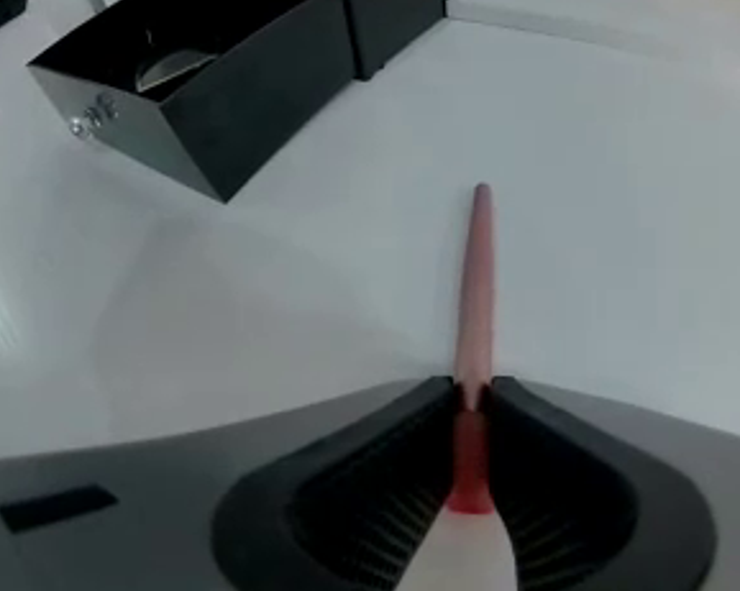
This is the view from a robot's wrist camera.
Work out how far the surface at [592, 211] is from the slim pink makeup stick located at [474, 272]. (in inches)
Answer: 2.3 in.
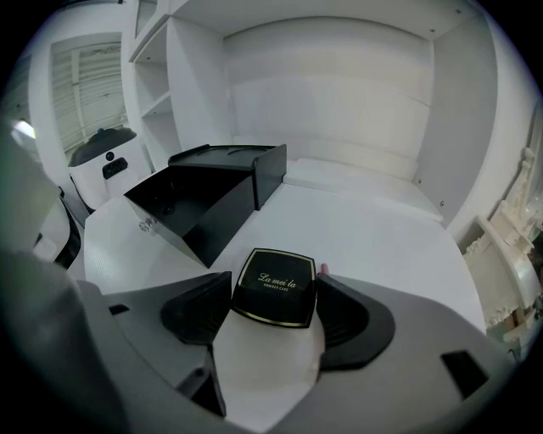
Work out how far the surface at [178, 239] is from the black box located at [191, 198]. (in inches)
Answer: 6.3 in.
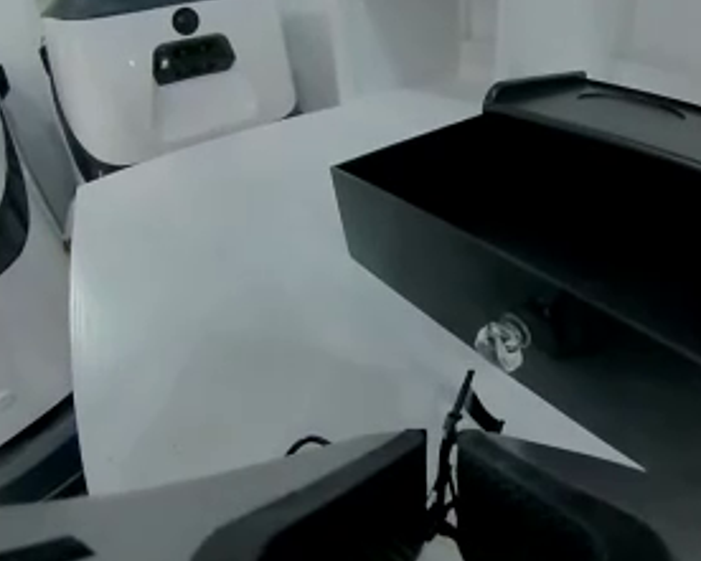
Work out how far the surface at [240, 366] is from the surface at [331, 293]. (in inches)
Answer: 2.3 in.
